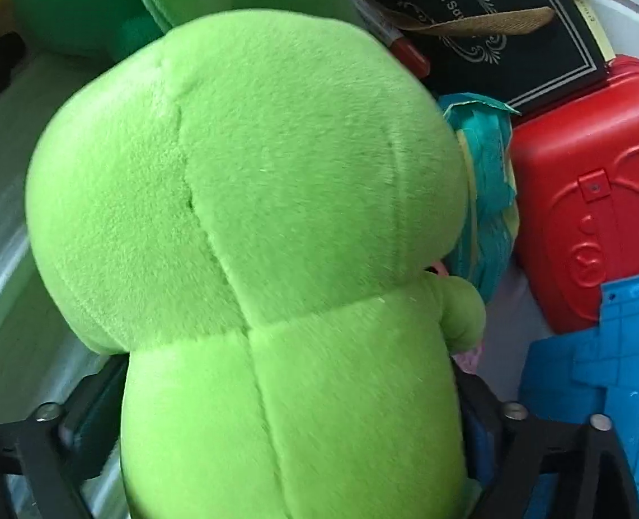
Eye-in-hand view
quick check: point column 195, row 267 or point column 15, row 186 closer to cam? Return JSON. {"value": "point column 195, row 267"}
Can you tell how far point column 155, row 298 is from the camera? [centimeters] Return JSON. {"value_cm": 6.8}
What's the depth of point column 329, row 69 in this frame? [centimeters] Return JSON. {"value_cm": 6.8}
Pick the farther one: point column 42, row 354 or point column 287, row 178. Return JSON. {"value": "point column 42, row 354"}
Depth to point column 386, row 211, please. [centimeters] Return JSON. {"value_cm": 7.1}
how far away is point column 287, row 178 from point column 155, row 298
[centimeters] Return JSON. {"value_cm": 3.8}
